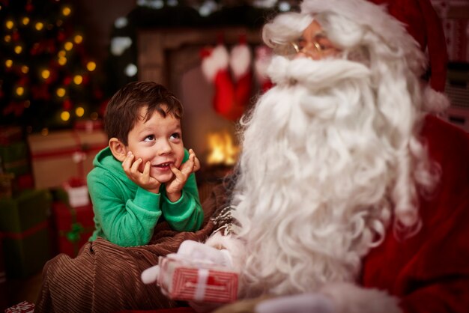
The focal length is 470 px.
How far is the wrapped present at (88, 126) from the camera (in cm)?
310.2
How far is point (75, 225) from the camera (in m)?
2.58
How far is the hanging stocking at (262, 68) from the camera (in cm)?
377.3
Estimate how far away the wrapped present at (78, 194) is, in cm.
263.9
